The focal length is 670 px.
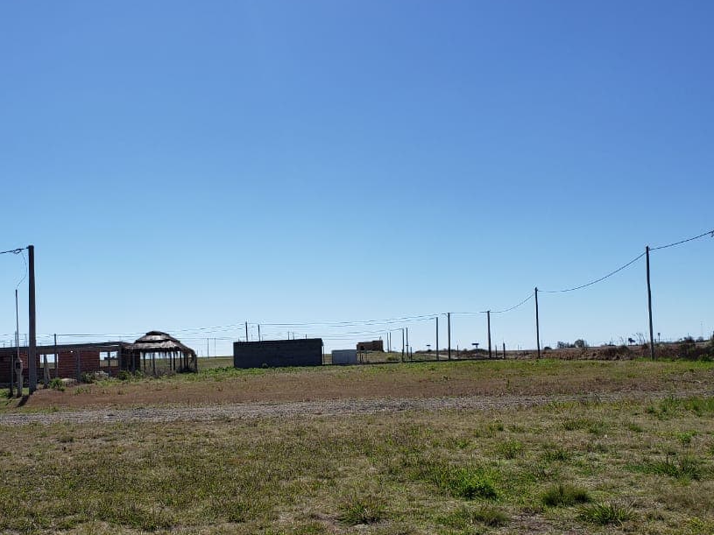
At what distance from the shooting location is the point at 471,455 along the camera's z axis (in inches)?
381

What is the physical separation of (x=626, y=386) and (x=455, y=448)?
590 inches

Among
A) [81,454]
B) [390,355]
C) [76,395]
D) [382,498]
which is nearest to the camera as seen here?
[382,498]

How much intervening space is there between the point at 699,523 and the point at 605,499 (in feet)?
3.65

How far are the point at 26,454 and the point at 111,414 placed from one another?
24.6 ft

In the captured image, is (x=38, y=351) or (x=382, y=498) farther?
(x=38, y=351)

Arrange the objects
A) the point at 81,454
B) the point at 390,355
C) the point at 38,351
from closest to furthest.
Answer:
the point at 81,454 < the point at 38,351 < the point at 390,355

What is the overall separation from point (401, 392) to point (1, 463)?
52.3 feet

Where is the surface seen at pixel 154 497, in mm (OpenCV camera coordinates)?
(-2289, 2613, 7264)

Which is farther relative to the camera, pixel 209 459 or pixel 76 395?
pixel 76 395

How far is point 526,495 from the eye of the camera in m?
7.25

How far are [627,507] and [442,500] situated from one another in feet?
5.87

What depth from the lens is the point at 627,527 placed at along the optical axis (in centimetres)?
588

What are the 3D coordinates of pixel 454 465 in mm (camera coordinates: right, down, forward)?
(1294, 2668, 8920)

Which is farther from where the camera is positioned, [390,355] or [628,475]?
[390,355]

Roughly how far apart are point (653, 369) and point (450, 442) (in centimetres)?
2512

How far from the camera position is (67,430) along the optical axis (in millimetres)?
13965

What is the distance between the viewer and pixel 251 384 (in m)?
32.3

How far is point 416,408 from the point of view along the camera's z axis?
17310 millimetres

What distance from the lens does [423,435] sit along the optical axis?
462 inches

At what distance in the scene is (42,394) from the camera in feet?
88.2

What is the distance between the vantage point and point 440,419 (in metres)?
14.2

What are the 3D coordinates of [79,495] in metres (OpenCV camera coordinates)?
(-3.24, 2.66, 7.43)
